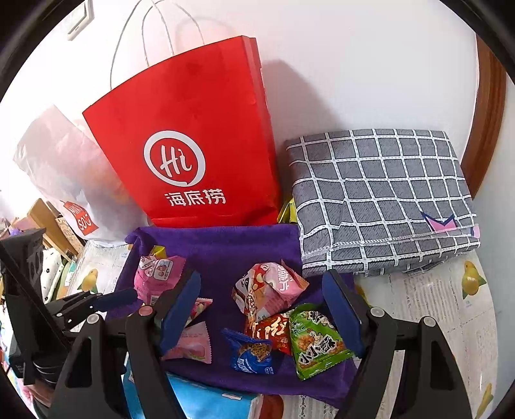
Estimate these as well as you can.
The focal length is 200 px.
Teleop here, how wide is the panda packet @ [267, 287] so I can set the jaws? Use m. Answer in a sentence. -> The panda packet @ [267, 287] is roughly 0.072m across.
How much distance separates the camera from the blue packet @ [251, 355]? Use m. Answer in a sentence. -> The blue packet @ [251, 355] sits 0.169m from the camera.
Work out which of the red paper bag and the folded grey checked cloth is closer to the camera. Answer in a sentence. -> Looking at the red paper bag and the folded grey checked cloth, the camera sits closer to the red paper bag.
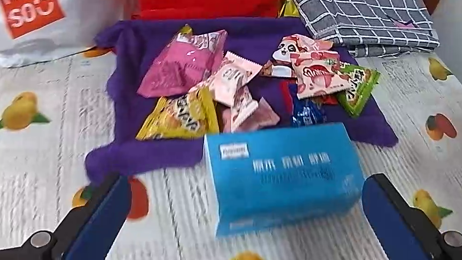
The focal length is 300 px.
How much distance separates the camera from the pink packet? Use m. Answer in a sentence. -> The pink packet sits 0.336m from the camera.
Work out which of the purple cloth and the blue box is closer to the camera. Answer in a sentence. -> Looking at the purple cloth and the blue box, the camera sits closer to the blue box.
